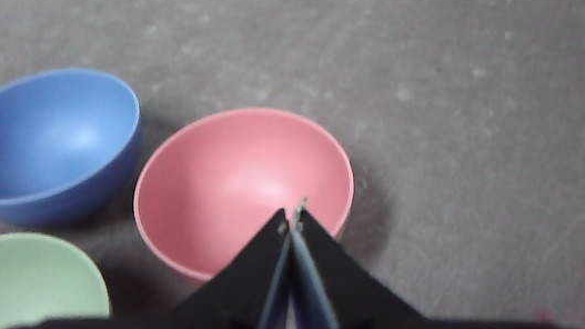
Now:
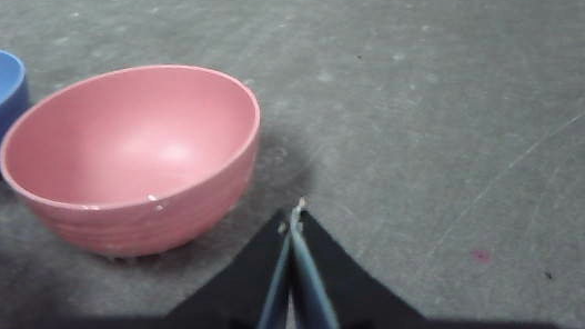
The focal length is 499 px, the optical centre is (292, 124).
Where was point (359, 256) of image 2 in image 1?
[432, 308]
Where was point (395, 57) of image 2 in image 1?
[475, 73]
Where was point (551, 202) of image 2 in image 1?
out of view
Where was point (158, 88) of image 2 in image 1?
[256, 127]
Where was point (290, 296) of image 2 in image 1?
on the gripper
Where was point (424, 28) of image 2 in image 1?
[506, 36]
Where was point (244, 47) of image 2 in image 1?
[324, 49]
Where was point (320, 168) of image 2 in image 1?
[398, 205]
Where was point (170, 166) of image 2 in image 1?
[264, 195]
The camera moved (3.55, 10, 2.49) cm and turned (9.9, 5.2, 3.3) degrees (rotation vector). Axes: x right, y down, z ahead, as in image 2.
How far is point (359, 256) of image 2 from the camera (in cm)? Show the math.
In image 1: (432, 308)
Lens distortion: small
Without the rotation = (432, 308) rotated by (-9.9, -5.2, -3.3) degrees = (407, 400)
Shift in y = 400 - 256 = 144 px
Pixels from centre = 400 - 124 = 276 px
Depth = (focal length × move down - pixels from centre × move ahead) / shift = (499 × 10 - 276 × 2.49) / 144 = (4990 - 687.24) / 144 = 4302.76 / 144 = 29.9 cm
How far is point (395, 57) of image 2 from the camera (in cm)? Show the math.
In image 1: (475, 73)
Lens distortion: small
Without the rotation = (475, 73) rotated by (-9.9, -5.2, -3.3) degrees = (424, 151)
Shift in y = 151 - 57 = 94 px
Pixels from centre = 151 - 124 = 27 px
Depth = (focal length × move down - pixels from centre × move ahead) / shift = (499 × 10 - 27 × 2.49) / 94 = (4990 - 67.23) / 94 = 4922.77 / 94 = 52.4 cm
